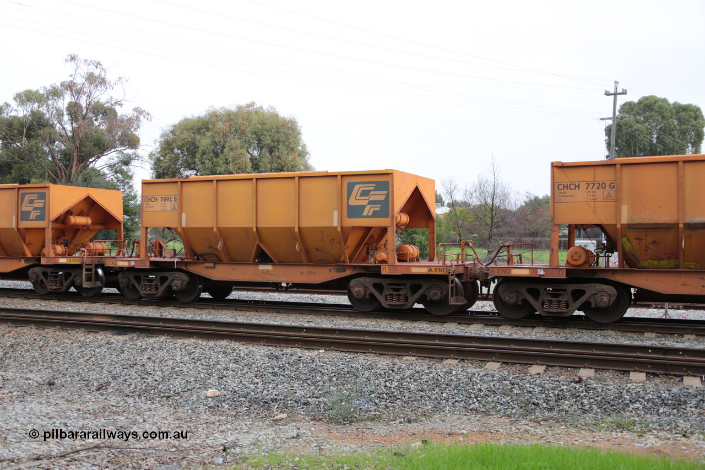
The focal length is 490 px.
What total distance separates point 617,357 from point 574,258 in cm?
322

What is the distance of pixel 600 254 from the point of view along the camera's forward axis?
10008 mm

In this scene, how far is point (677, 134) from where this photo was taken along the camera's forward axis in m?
56.3

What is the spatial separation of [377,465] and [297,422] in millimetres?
1725

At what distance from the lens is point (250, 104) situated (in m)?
37.3

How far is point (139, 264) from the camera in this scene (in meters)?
12.9

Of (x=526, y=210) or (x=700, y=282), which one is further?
(x=526, y=210)

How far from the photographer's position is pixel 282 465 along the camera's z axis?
4.17 metres

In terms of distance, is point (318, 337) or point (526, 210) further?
point (526, 210)

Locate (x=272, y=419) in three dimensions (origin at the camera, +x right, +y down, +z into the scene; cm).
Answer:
(-92, 213, 564)

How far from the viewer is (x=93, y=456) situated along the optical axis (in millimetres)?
4402

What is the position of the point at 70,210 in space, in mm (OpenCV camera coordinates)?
(-9006, -773, 15586)

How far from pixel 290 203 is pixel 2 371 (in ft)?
21.2

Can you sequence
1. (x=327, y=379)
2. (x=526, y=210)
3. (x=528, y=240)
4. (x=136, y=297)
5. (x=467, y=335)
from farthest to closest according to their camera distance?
(x=526, y=210), (x=528, y=240), (x=136, y=297), (x=467, y=335), (x=327, y=379)

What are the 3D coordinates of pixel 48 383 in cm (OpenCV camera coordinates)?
(-425, 207, 684)

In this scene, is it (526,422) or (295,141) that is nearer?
(526,422)

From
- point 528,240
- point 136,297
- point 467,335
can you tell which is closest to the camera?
point 467,335

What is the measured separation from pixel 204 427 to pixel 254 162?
103ft

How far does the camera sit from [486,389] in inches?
237

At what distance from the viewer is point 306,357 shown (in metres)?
7.30

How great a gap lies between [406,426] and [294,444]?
126cm

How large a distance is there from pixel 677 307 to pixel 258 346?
10379mm

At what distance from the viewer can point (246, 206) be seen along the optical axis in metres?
12.2
